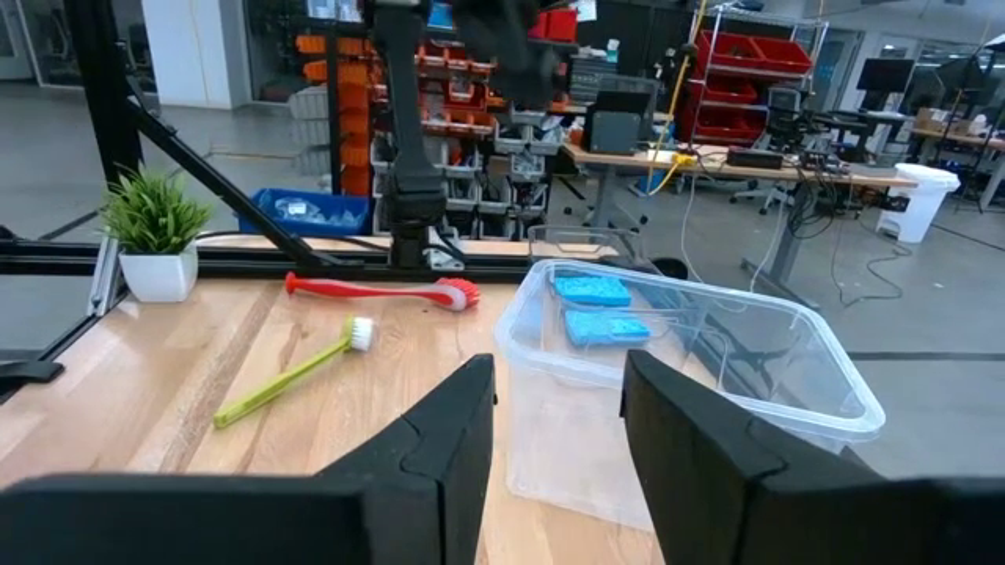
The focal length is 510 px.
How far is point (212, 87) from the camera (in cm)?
504.5
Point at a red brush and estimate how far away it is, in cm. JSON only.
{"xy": [456, 295], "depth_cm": 68.1}
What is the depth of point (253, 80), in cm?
538.0
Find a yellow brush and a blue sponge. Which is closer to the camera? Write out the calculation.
Yellow brush: at (357, 328), depth ≈ 57.6 cm
Blue sponge: at (599, 291), depth ≈ 50.0 cm
Depths: 50.0 < 57.6
Closer: blue sponge
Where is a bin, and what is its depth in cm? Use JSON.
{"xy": [936, 181], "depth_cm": 361.4}
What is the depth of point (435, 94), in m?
2.276
